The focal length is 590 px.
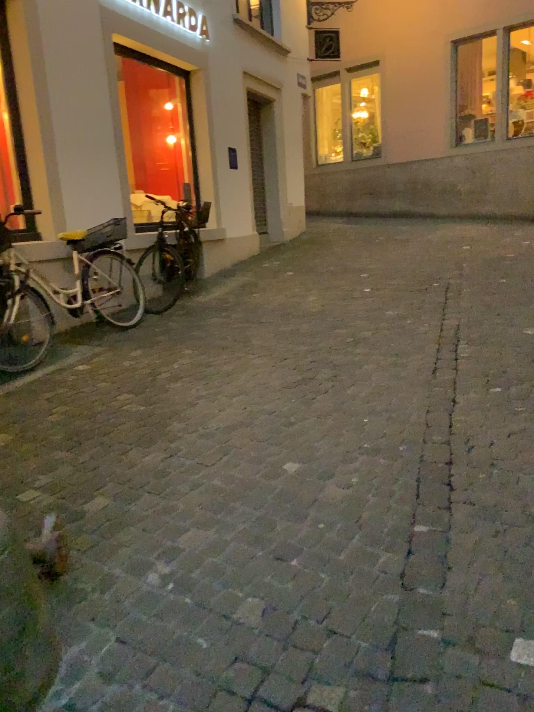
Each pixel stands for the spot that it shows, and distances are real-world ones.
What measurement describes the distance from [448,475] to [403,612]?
2.86 feet

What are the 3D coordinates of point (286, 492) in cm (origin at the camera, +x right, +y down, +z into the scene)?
(9, 62, 254)

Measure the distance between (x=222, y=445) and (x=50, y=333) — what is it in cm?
243

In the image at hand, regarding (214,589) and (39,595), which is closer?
(39,595)

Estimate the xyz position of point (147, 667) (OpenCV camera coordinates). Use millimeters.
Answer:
(-342, 921, 1702)

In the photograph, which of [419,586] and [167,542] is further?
[167,542]

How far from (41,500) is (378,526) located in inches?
55.8

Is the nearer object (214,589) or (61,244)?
(214,589)

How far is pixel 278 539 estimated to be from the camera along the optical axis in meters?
2.22

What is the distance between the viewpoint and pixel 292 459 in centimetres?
282

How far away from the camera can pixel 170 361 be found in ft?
14.0

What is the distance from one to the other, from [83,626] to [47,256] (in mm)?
3451

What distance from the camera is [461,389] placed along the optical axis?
3.47 meters

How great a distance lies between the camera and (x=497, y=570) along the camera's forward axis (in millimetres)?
1977

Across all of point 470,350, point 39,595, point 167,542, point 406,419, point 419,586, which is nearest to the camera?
point 39,595

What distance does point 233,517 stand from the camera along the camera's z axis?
2.38 meters

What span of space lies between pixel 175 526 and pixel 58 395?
1.70 meters

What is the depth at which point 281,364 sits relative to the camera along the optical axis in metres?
4.09

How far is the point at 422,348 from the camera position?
4.26 meters

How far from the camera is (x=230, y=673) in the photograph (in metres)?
1.65

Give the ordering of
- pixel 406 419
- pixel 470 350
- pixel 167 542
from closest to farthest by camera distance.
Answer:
1. pixel 167 542
2. pixel 406 419
3. pixel 470 350

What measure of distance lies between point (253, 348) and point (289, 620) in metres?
2.76

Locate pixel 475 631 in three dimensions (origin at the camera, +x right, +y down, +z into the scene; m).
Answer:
(0.62, 0.83, 1.74)
